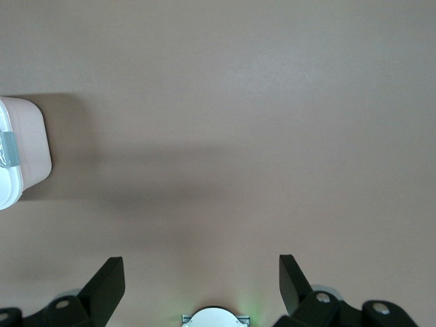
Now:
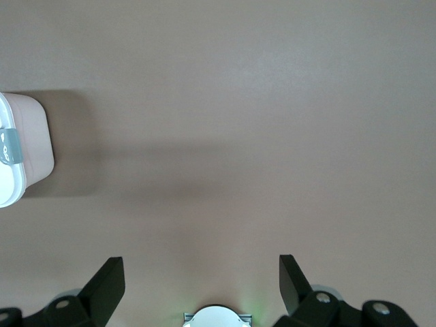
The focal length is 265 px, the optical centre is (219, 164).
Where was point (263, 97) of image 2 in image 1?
[258, 98]
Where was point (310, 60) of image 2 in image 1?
[305, 61]
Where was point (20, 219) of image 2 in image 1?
[18, 222]
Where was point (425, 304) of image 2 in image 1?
[423, 304]
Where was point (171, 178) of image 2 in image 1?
[168, 179]
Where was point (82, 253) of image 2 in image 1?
[80, 256]
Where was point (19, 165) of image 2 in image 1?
[16, 168]
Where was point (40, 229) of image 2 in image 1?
[38, 231]
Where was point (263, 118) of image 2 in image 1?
[259, 119]
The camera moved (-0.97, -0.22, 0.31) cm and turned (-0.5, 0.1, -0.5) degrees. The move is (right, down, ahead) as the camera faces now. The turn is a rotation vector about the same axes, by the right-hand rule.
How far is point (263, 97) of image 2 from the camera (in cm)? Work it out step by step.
In image 1: (258, 98)
Lens distortion: small
With the camera's turn undone = (258, 98) rotated by (0.5, -0.1, 0.5) degrees = (258, 96)
Disparity in x = 258 − 263 = -5 px, too small to triangulate
Depth by eye ≈ 57.7 cm
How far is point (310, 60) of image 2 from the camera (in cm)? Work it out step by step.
In image 1: (305, 61)
Lens distortion: small
With the camera's turn undone = (305, 61) rotated by (0.5, -0.1, 0.5) degrees = (306, 59)
Disparity in x = 306 − 310 = -4 px, too small to triangulate
Depth by eye ≈ 55.5 cm
